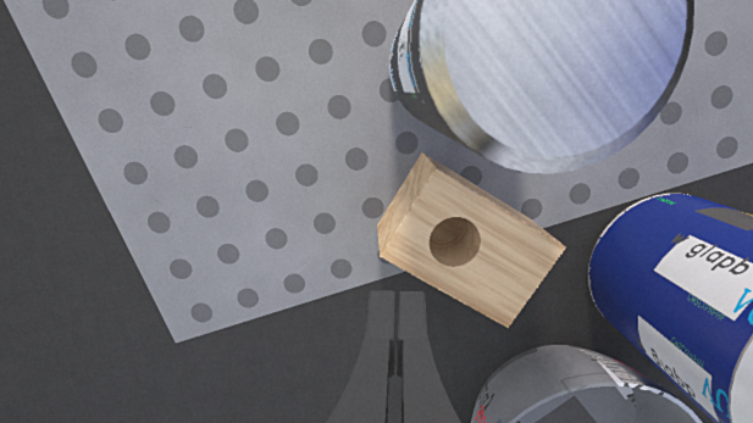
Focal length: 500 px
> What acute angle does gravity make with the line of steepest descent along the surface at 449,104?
45 deg
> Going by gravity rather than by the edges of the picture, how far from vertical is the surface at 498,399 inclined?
11 deg
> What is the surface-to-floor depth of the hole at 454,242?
3.2 centimetres
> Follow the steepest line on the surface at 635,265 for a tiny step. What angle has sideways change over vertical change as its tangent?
0 deg
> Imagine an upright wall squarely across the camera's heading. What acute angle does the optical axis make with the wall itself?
13 deg
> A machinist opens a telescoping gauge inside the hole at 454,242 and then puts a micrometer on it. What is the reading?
2.0 centimetres
